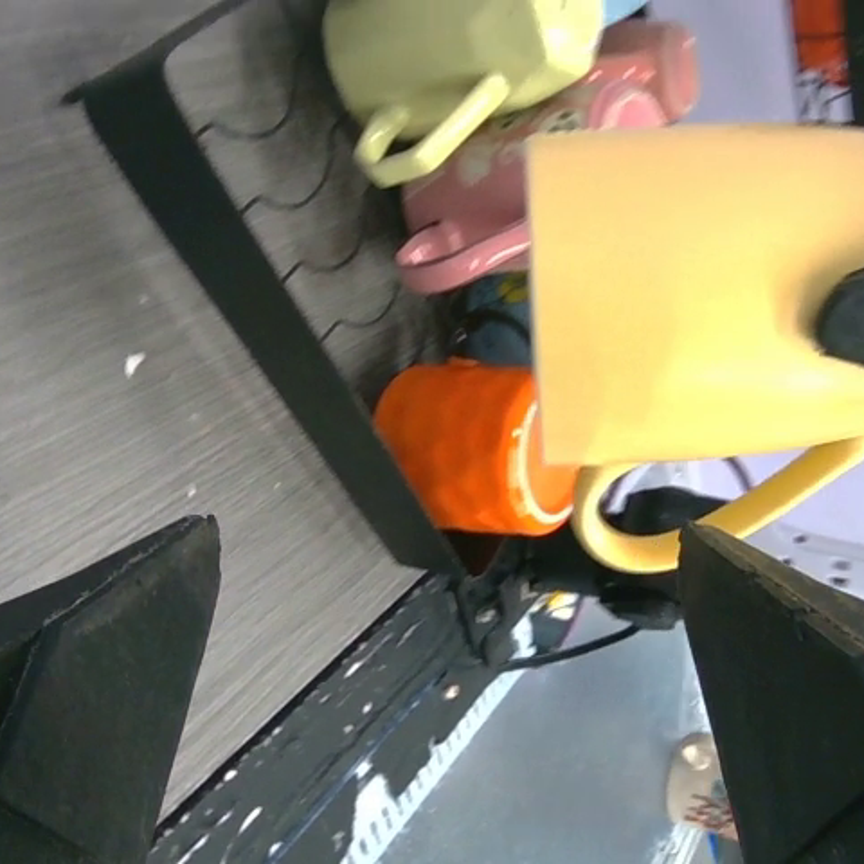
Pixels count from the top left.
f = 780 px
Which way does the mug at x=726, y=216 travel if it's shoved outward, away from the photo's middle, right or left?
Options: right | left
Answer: right
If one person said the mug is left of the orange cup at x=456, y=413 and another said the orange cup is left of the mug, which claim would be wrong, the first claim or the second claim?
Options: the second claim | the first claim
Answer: the first claim
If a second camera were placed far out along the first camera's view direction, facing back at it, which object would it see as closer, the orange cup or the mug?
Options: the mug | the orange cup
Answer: the orange cup
